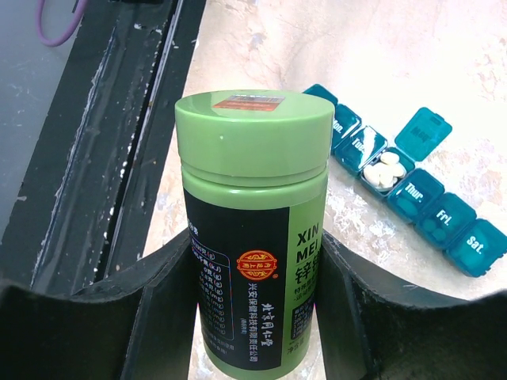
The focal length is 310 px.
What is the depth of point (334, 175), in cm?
28.3
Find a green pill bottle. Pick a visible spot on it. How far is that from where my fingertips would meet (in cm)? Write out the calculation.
Where the fingertips would meet: at (256, 232), depth ≈ 14.9 cm
Green pill bottle: at (254, 146), depth ≈ 8.0 cm
Forward = object depth - fingertip depth = 8.0 - 14.9 = -6.9 cm
Right of the fingertips ≈ 0.0 cm
Down from the fingertips ≈ -3.0 cm
Straight-line distance = sqrt(forward^2 + right^2 + down^2) = sqrt((-6.9)^2 + 0.0^2 + (-3.0)^2) = 7.5 cm
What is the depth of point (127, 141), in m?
0.324
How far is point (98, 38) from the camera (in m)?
0.362
